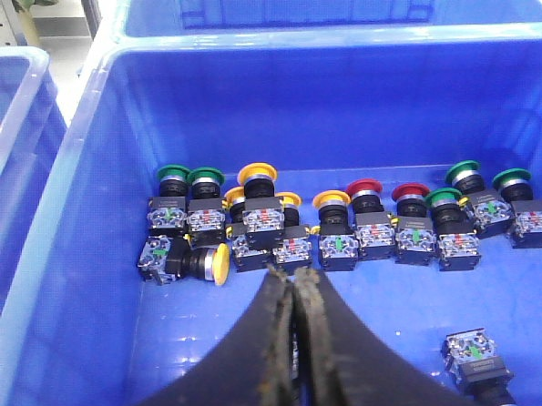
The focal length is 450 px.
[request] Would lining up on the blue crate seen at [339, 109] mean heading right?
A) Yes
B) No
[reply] A
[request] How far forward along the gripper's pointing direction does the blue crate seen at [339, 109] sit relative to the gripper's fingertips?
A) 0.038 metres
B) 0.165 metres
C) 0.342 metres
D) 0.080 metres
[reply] C
